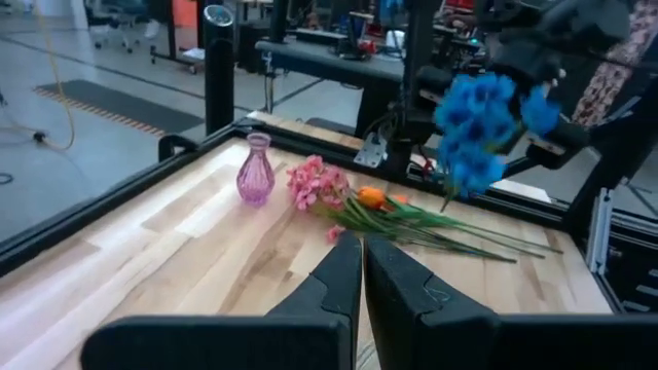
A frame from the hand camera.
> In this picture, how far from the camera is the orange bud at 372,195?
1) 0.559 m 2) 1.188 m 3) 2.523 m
1) 0.559 m
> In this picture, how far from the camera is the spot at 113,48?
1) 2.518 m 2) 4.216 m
2) 4.216 m
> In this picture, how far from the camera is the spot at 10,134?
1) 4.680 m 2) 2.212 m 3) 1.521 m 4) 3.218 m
2) 2.212 m
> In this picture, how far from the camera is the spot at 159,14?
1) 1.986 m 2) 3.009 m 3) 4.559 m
3) 4.559 m
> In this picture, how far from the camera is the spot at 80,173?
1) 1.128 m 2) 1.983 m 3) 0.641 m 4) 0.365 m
2) 1.983 m
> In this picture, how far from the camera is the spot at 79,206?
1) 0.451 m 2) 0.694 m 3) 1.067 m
1) 0.451 m
